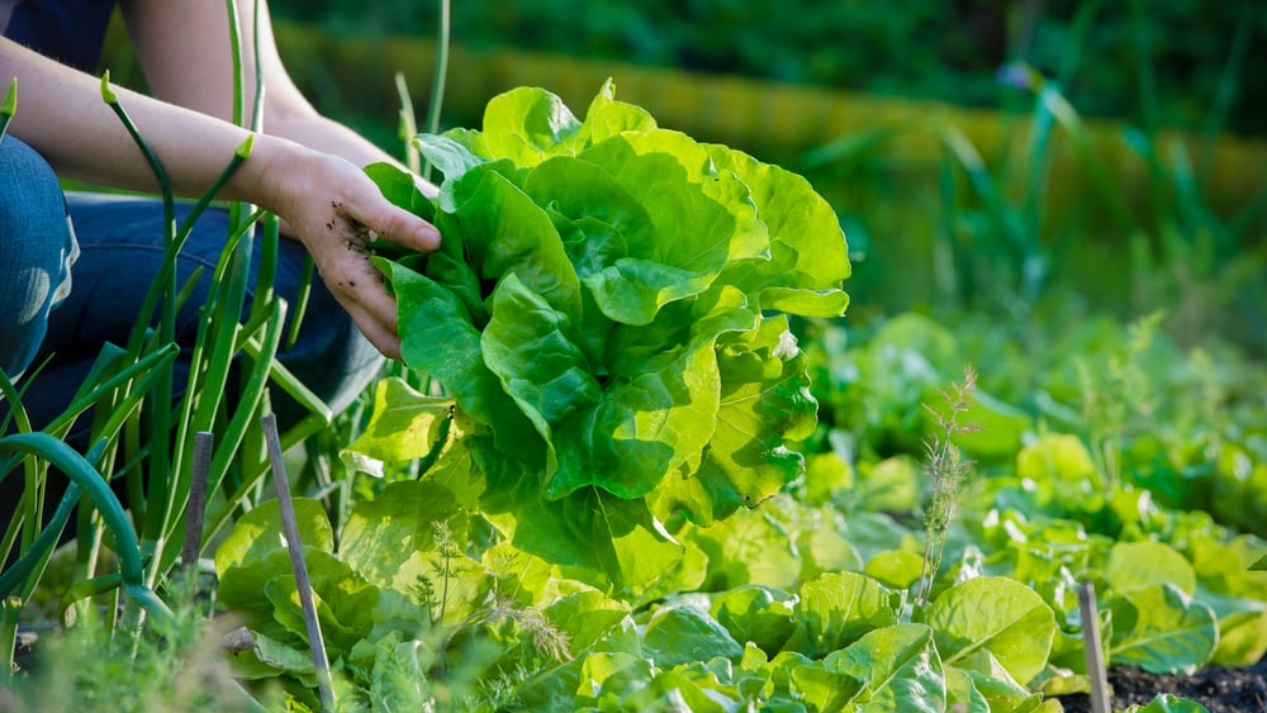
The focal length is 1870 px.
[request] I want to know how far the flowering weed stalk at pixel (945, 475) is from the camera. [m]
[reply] The flowering weed stalk at pixel (945, 475) sits about 1.34 meters away.
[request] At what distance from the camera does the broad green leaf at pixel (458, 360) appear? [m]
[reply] The broad green leaf at pixel (458, 360) sits about 1.22 meters away.
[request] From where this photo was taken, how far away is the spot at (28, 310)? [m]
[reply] The spot at (28, 310) sits about 1.31 meters away.
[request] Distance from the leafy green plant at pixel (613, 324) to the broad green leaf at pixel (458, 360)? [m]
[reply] Around 0.12 meters, point to point.
